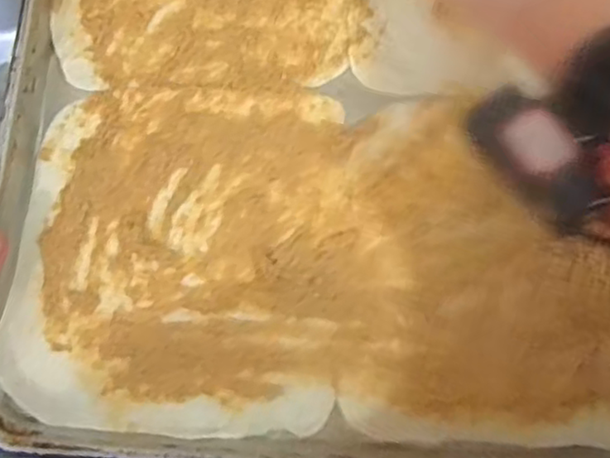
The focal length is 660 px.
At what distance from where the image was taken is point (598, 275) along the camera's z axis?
15.01 inches

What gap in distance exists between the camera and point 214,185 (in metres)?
0.38

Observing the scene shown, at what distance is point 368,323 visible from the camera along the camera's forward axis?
0.37 metres

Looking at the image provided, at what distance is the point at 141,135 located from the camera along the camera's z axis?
37.4cm

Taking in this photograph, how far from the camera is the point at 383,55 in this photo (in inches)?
15.55

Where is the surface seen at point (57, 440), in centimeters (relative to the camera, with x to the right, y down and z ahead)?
(-12.2, 10.1, 33.5)

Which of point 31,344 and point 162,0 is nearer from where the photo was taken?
point 31,344

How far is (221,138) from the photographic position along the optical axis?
1.247 ft

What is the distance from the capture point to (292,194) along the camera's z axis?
0.38 metres

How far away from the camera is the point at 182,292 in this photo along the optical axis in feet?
1.20

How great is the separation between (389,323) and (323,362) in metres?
0.04

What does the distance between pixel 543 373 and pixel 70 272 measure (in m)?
0.26

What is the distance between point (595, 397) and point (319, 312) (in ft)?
0.50

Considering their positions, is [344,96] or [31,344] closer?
[31,344]

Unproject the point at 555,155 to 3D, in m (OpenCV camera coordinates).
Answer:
(0.111, -0.034, 0.298)

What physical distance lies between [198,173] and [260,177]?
0.04 metres

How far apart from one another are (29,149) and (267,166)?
138 millimetres

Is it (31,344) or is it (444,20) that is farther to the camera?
(444,20)

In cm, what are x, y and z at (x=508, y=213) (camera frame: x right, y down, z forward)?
(11.4, -1.1, 38.1)

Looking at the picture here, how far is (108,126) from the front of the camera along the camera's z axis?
374 mm

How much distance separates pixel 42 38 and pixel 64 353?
18.3cm
